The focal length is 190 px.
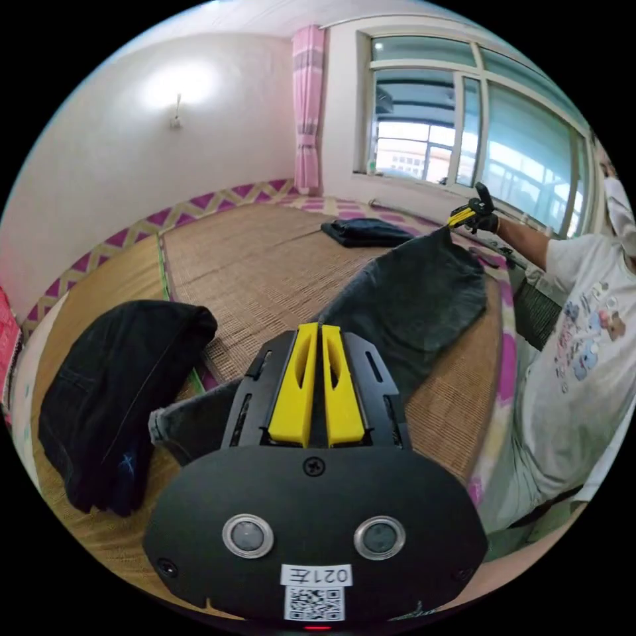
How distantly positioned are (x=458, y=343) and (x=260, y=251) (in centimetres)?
63.4

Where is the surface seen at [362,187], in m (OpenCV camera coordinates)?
(0.327, -1.109, 1.260)

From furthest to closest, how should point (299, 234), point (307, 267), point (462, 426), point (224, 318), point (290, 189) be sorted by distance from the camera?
1. point (290, 189)
2. point (299, 234)
3. point (307, 267)
4. point (224, 318)
5. point (462, 426)

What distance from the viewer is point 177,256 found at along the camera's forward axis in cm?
62.3

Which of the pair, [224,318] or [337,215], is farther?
[337,215]

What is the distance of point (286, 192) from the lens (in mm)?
1603

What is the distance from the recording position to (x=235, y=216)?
1029 mm

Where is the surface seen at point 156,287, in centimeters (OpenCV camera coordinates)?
(-54.2, -11.7, 46.0)

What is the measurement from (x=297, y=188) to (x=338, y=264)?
1697 millimetres

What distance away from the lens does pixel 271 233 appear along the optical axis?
727mm

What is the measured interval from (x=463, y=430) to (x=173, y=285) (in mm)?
772

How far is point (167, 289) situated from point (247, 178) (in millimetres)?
1450

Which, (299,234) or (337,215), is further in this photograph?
(337,215)

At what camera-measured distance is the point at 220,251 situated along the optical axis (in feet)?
2.02

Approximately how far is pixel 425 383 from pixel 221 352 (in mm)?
349

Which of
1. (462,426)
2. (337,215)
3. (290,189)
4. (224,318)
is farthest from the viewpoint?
(290,189)

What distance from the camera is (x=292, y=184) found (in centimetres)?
159.3

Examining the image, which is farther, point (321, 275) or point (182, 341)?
point (321, 275)

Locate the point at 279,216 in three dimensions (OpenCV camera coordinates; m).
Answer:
(-0.242, -0.610, 0.944)

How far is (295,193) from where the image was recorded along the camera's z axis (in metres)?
1.67

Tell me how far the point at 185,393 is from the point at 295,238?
2.065 feet

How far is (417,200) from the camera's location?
104.8 cm

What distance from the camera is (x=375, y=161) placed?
1134 mm
